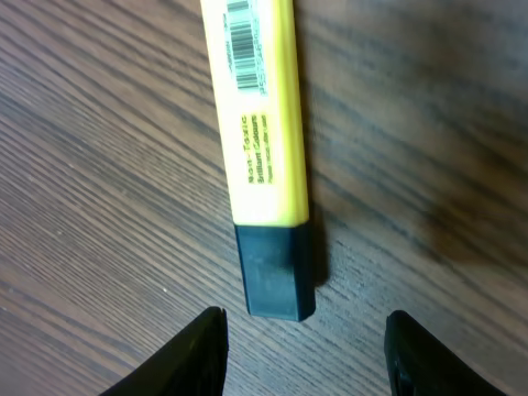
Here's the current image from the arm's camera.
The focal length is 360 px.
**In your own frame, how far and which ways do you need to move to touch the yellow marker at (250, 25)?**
0.6 in left; 2.9 in up; 1.2 in forward

